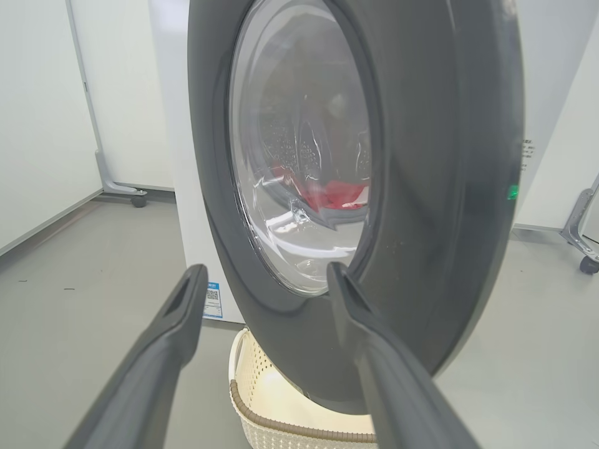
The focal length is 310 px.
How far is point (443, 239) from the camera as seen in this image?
127mm

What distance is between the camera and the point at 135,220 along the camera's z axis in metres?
1.083

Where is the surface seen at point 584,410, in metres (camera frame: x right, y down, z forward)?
(0.517, 0.337, 0.566)

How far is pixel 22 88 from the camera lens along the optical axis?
0.773m

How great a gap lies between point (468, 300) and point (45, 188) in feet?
3.885

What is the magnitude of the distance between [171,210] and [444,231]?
1.185m

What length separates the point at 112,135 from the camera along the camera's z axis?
1.067m

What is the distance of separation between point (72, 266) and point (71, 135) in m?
0.466

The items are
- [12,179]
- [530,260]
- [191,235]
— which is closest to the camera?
[191,235]

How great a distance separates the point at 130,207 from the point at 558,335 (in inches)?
54.39

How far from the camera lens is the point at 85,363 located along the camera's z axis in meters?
0.563

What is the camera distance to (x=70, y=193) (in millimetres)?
999

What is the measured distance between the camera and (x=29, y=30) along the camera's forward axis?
0.760m

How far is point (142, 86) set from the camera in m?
0.972

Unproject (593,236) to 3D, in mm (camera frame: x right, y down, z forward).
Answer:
(1069, 43, 1193)

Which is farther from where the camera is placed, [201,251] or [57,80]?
[57,80]

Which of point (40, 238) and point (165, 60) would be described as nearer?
point (165, 60)

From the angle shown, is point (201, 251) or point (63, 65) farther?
point (63, 65)

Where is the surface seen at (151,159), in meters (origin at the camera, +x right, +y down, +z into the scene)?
(-0.552, -0.244, 1.099)

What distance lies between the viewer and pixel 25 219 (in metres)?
0.846

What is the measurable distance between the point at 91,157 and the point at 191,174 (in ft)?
2.758

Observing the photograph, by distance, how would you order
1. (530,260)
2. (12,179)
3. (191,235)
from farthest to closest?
(530,260) > (12,179) > (191,235)

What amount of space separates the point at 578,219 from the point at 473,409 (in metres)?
0.856
